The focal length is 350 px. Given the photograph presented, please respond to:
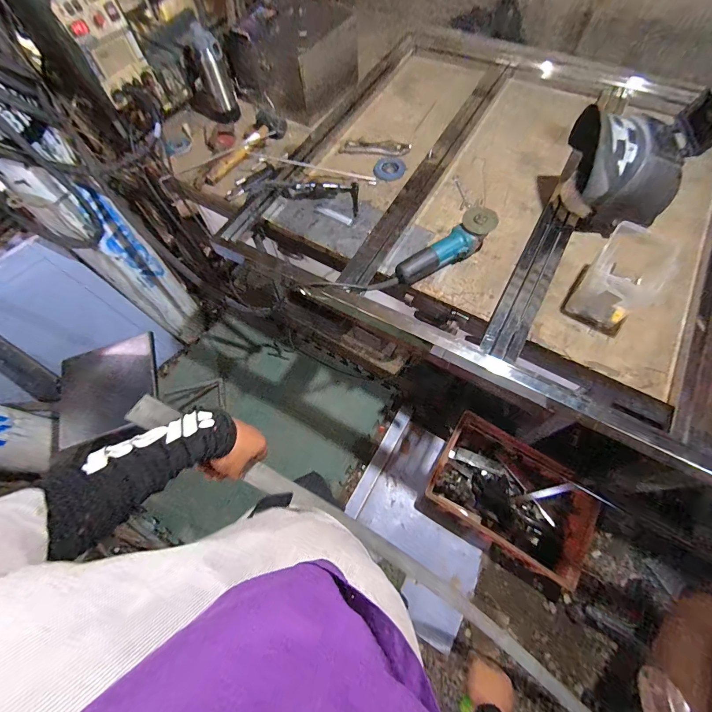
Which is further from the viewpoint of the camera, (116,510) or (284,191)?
(284,191)

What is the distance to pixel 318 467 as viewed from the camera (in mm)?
1456

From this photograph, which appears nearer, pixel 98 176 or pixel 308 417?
pixel 98 176

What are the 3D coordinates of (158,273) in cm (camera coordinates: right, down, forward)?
(-78.6, -32.7, 138.8)

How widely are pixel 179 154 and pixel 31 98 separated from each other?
1.180 ft

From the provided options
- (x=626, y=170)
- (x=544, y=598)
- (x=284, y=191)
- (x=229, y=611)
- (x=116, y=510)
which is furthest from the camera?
(x=544, y=598)

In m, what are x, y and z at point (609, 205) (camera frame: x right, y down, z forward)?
(0.598, -0.356, 0.825)

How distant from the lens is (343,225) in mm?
1005

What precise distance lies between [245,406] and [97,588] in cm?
144.4

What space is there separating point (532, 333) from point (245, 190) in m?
0.919

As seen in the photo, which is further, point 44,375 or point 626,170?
point 44,375

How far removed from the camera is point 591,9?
58.85 inches

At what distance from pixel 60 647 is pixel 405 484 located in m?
1.368

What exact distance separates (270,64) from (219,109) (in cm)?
22.9

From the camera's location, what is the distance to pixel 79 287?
4.180ft

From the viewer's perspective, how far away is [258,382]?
1.652 m

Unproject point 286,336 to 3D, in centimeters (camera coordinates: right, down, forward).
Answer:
(-33.3, -9.4, 167.5)

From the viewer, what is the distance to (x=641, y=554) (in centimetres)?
128.5

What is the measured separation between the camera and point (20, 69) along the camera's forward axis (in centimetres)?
111.1

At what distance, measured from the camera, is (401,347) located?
61.06 inches

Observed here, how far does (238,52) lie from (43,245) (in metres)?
0.871

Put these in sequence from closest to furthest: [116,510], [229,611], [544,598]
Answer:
[229,611] → [116,510] → [544,598]

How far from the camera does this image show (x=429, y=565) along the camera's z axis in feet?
4.222
